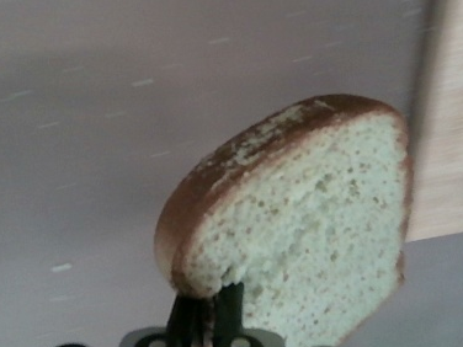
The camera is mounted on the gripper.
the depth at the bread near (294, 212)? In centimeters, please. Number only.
16
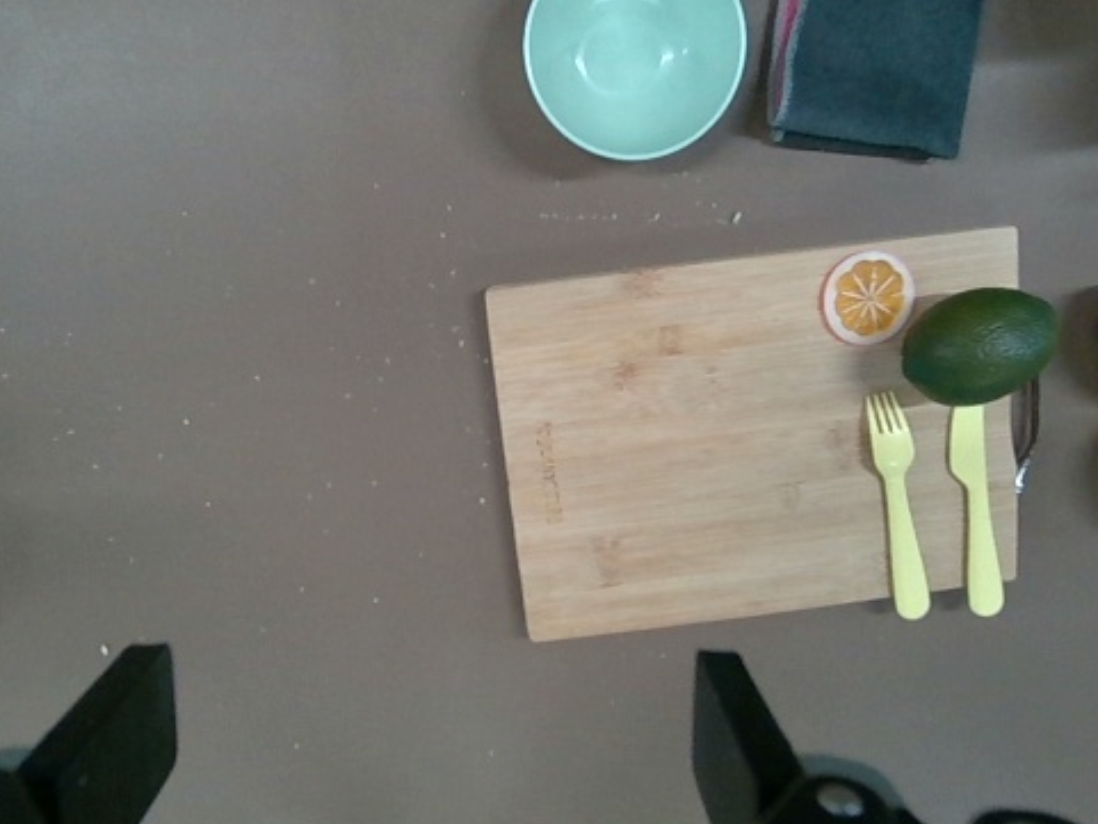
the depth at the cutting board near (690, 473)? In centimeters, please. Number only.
56
